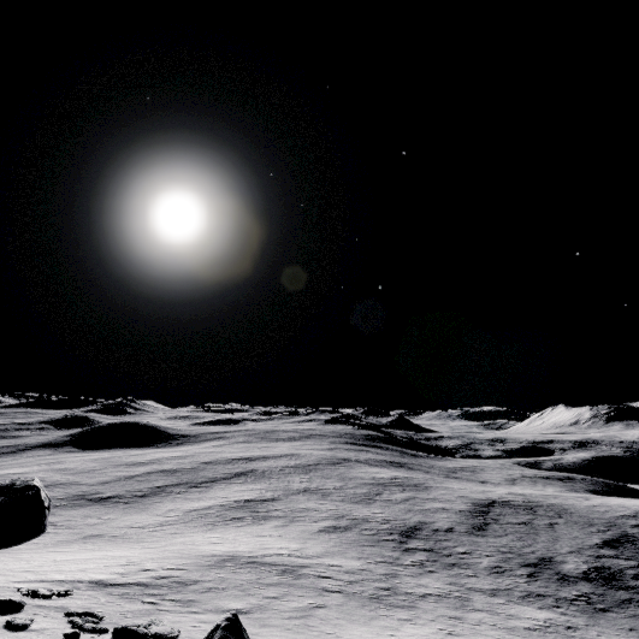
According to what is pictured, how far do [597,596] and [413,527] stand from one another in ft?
54.6

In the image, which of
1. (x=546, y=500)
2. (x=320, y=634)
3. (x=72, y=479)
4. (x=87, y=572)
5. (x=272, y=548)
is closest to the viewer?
(x=320, y=634)

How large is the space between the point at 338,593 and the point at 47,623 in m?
14.4

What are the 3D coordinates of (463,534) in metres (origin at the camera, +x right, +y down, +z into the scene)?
(14.52, 21.82, 39.60)

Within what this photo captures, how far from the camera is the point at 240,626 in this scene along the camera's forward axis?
304 inches

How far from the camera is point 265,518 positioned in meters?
44.9

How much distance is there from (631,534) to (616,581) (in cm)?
1396

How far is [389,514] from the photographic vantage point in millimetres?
45948

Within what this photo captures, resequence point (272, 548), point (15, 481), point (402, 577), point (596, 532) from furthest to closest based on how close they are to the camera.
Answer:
point (15, 481) → point (596, 532) → point (272, 548) → point (402, 577)

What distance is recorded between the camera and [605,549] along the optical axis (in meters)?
36.8

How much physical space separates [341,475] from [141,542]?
132ft

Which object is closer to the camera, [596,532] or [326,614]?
[326,614]

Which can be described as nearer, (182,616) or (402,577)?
(182,616)

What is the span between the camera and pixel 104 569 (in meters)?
24.2

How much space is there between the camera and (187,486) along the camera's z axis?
6577cm

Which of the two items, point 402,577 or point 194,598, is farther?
point 402,577

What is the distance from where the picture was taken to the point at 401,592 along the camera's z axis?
24857mm

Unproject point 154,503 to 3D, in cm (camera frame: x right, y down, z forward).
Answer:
(-2310, 2625, 5620)

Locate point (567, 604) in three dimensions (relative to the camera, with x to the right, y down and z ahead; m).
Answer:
(16.69, 19.32, 26.69)

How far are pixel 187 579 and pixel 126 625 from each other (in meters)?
8.47

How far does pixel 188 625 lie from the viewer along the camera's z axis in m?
16.8

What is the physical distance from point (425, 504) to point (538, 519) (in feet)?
41.9

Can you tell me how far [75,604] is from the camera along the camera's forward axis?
17.8 meters
